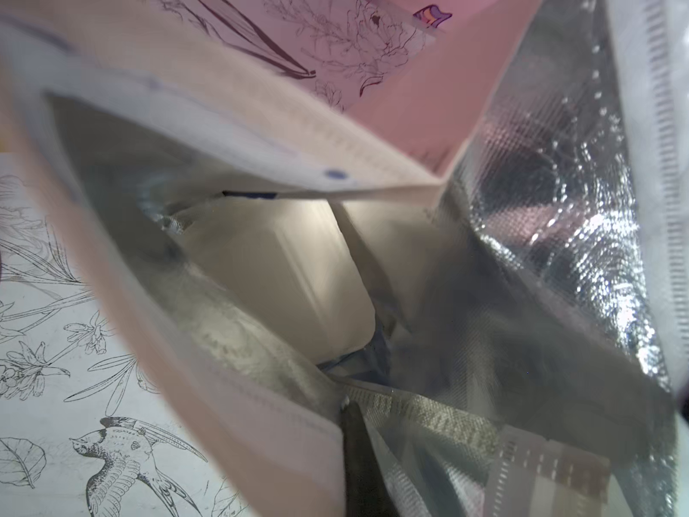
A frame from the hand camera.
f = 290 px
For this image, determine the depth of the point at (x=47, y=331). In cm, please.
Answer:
That's 26.8 centimetres.
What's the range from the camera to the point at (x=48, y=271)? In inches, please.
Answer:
Somewhere near 10.6 inches.
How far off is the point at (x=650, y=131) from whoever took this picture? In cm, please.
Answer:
It's 6.9 centimetres away.
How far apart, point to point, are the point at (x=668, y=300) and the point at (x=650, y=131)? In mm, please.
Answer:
Straight line: 49 millimetres.
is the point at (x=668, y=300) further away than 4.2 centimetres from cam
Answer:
Yes
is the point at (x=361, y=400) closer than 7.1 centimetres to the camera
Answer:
No
